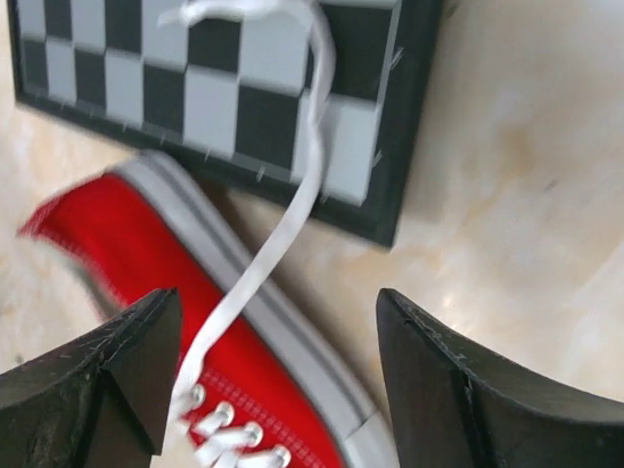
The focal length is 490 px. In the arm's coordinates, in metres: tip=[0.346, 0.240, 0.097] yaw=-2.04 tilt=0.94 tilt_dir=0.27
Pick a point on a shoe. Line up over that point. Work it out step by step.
Shoe: at (286, 423)
Spot straight below the gripper: (405, 247)
Error right in the picture ≈ -0.032 m
Error up in the picture ≈ -0.080 m
Picture right, in the arm's axes = (cos(yaw), sin(yaw)) = (cos(-2.04), sin(-2.04)) = (-0.452, -0.892)
Picture up, in the arm's axes = (-sin(yaw), cos(yaw)) = (0.892, -0.452)
Move = error right × picture right + error up × picture up = -0.032 × (-0.452, -0.892) + (-0.080) × (0.892, -0.452) = (-0.057, 0.065) m
New position = tip + move = (0.346, 0.240) + (-0.057, 0.065) = (0.289, 0.305) m
Length of the move = √((-0.057)² + 0.065²) = 0.086 m
Lined up to begin with (within 0.02 m)? 0.086 ≥ 0.02, so no
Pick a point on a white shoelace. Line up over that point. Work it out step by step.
White shoelace: at (246, 3)
Spot straight below the gripper: (405, 247)
Error right in the picture ≈ -0.063 m
Error up in the picture ≈ 0.098 m
Picture right, in the arm's axes = (cos(yaw), sin(yaw)) = (cos(-2.04), sin(-2.04)) = (-0.452, -0.892)
Picture up, in the arm's axes = (-sin(yaw), cos(yaw)) = (0.892, -0.452)
Move = error right × picture right + error up × picture up = -0.063 × (-0.452, -0.892) + 0.098 × (0.892, -0.452) = (0.116, 0.012) m
New position = tip + move = (0.346, 0.240) + (0.116, 0.012) = (0.462, 0.252) m
Length of the move = √(0.116² + 0.012²) = 0.117 m
Lined up to begin with (within 0.02 m)? 0.117 ≥ 0.02, so no
